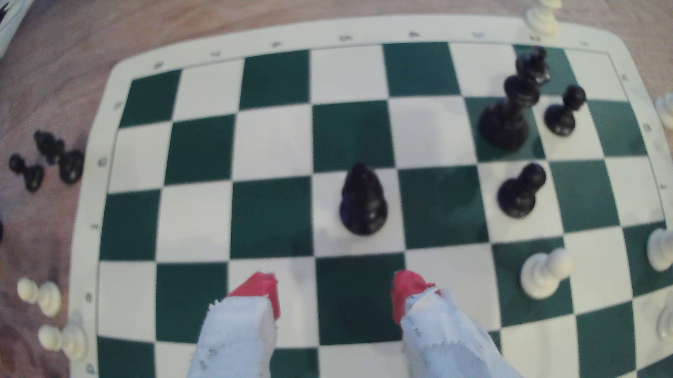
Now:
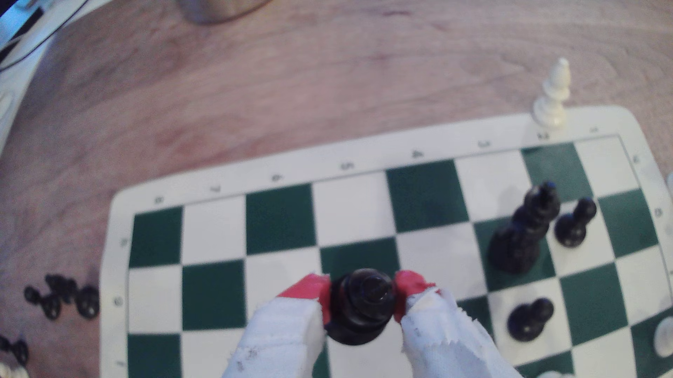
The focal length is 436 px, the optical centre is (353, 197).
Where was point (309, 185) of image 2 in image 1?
[307, 51]
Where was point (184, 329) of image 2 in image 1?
[166, 183]
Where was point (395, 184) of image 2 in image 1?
[391, 56]
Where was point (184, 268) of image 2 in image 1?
[175, 124]
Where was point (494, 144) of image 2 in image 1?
[487, 36]
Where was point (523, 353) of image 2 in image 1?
[514, 230]
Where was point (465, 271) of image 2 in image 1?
[455, 139]
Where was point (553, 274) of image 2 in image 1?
[543, 157]
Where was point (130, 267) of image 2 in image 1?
[120, 127]
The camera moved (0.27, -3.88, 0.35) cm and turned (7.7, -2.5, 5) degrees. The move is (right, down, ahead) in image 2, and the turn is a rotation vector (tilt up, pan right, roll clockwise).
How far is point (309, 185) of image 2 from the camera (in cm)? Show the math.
Same point in image 1: (307, 51)
Lens distortion: too large to triangulate
Estimated depth ≈ 22.0 cm
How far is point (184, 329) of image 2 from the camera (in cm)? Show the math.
Same point in image 1: (166, 183)
Lens distortion: too large to triangulate
Estimated depth ≈ 18.9 cm
